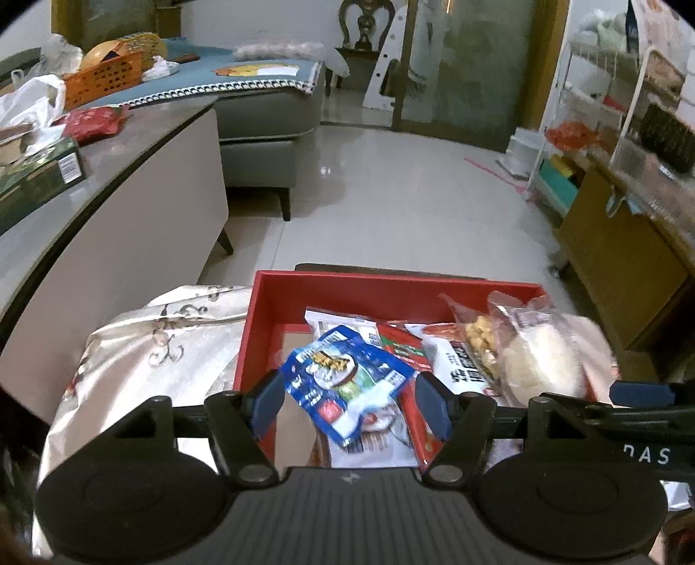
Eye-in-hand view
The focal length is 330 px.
Prompt: Of the point at (x=218, y=308) and the point at (x=498, y=208), which is a longer way from the camera?
Response: the point at (x=498, y=208)

Prompt: Of the point at (x=244, y=314) and the point at (x=202, y=73), which is a longer way from the camera?
Response: the point at (x=202, y=73)

Prompt: Of the point at (x=120, y=430) and the point at (x=368, y=396), which is a longer way from the camera?
Response: the point at (x=368, y=396)

Prompt: The point at (x=202, y=73) is how far from the point at (x=218, y=308) (inches)? Round it. Write numbers in words.
Response: twenty-seven inches

Prompt: Camera-to-point at (x=517, y=218) range (inches)? Round it. Write numbers in words.
Response: forty inches

